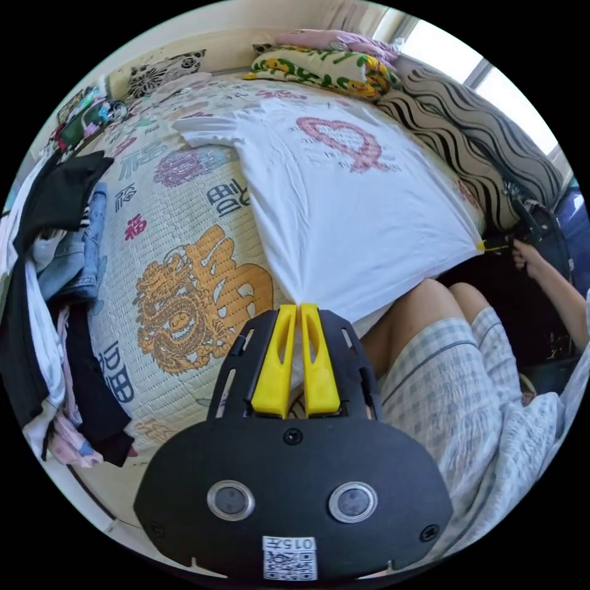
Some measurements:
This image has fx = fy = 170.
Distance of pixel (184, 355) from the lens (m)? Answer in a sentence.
The camera's distance to pixel (184, 355) comes out to 0.188 m.

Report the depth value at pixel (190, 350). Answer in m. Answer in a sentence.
Pixel (190, 350) appears at a camera distance of 0.192 m.

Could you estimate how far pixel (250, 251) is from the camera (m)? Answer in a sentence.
From the lens, pixel (250, 251) is about 0.242 m away.

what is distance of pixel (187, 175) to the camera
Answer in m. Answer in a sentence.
Relative to the camera, pixel (187, 175) sits at a depth of 0.248 m.

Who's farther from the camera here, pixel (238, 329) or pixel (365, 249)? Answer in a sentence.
Between pixel (238, 329) and pixel (365, 249), the greater distance from the camera belongs to pixel (365, 249).

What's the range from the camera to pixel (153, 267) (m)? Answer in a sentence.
From the viewpoint of this photo, pixel (153, 267) is 0.208 m away.

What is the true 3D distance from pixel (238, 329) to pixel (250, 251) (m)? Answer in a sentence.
Measured in 3D, the distance from pixel (238, 329) to pixel (250, 251) is 0.114 m.

